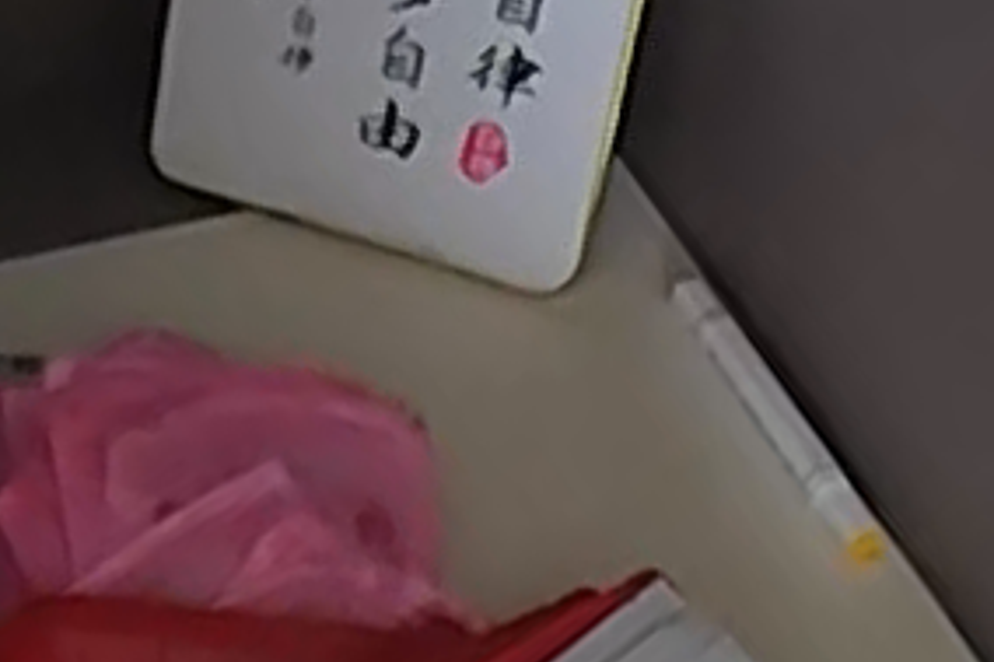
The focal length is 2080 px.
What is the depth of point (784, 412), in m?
0.785
